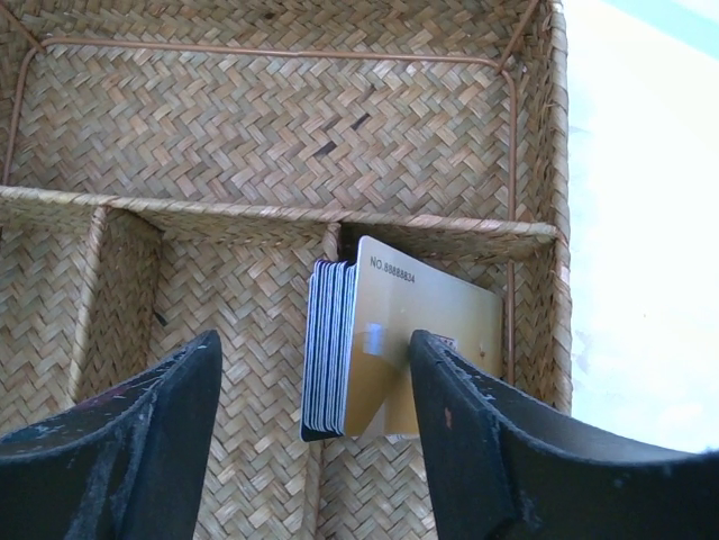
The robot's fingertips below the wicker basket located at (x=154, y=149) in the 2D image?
yes
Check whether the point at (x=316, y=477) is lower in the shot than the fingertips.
yes
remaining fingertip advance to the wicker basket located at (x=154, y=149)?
12.3 cm
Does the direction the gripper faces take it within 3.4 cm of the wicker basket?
no
